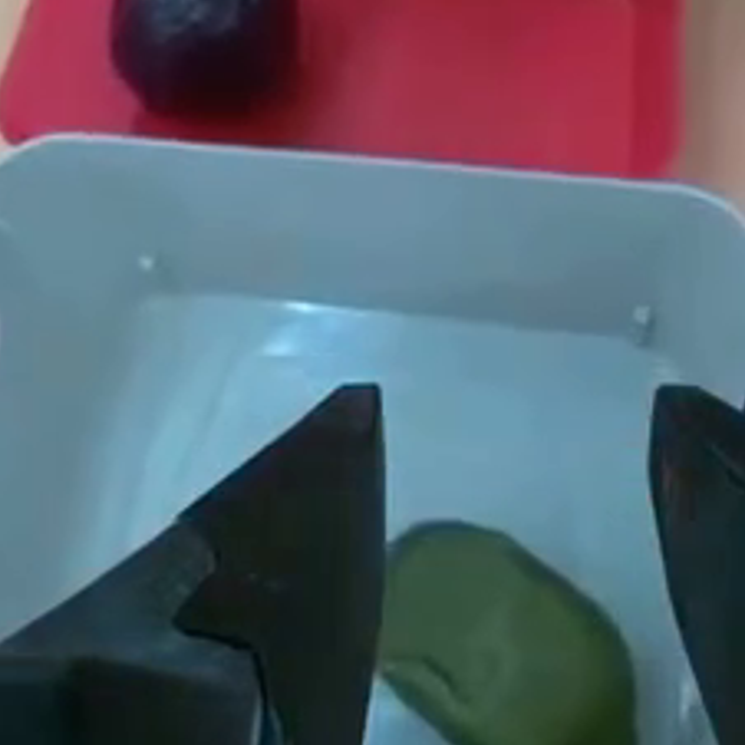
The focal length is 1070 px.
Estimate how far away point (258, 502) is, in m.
0.078
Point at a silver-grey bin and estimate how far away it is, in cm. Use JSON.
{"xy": [47, 327], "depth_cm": 29.3}
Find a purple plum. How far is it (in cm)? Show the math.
Location: (202, 8)
Edge pixels: (113, 11), (295, 11)
Apparent span = 295 - 113 = 182 px
Real span: about 5.4 cm
Depth = focal length * real span / apparent span = 1070 * 5.4 / 182 = 31.7 cm
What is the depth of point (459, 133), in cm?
35.0
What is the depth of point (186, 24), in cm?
31.5
